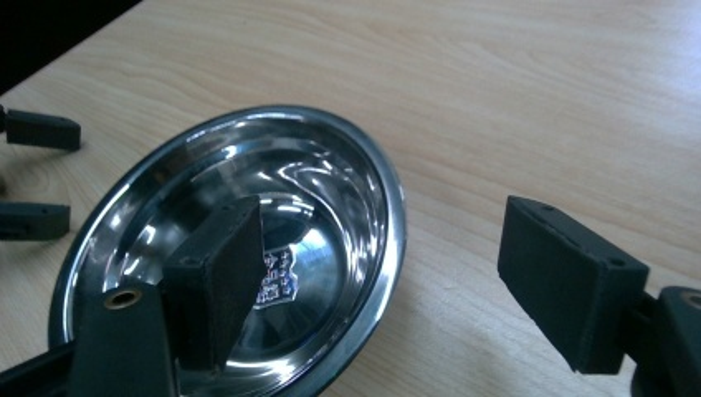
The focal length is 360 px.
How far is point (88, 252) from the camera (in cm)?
15.1
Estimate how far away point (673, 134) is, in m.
0.169
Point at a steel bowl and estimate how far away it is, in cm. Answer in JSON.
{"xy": [285, 153], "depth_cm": 17.5}
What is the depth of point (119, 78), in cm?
32.2
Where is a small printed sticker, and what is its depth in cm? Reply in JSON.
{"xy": [278, 285], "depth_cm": 16.4}
